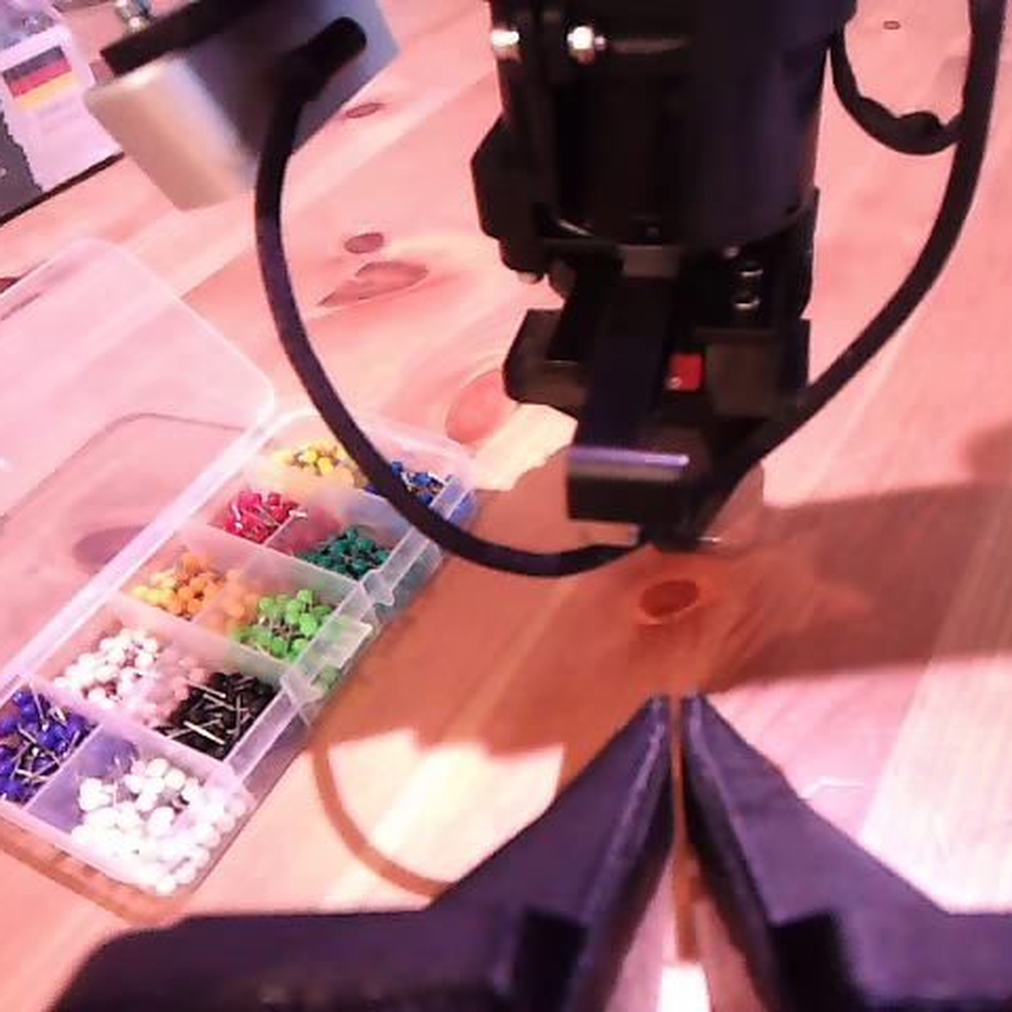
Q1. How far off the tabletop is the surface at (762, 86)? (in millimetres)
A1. 128 mm

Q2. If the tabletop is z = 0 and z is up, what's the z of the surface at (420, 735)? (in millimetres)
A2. 0 mm

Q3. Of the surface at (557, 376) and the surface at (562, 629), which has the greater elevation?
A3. the surface at (557, 376)

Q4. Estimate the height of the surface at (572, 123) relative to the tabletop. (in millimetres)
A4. 122 mm

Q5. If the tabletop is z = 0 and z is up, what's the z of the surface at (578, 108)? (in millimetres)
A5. 124 mm

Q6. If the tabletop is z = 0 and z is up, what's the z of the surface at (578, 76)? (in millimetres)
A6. 130 mm

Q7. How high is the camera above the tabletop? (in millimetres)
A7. 198 mm

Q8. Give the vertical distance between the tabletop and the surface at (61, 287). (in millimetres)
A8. 50 mm

